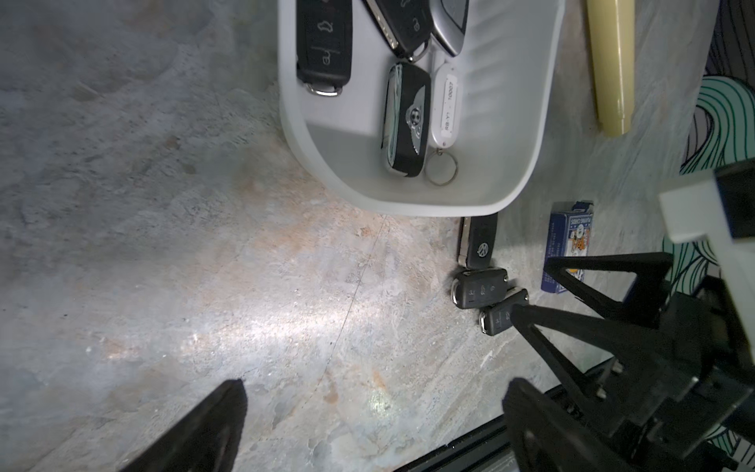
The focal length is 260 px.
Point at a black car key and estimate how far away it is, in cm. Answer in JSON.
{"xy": [478, 287], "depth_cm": 24.1}
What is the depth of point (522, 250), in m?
0.29
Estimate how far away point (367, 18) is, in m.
0.16
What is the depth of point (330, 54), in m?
0.14
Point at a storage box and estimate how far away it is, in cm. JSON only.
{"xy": [570, 228], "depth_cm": 29.7}
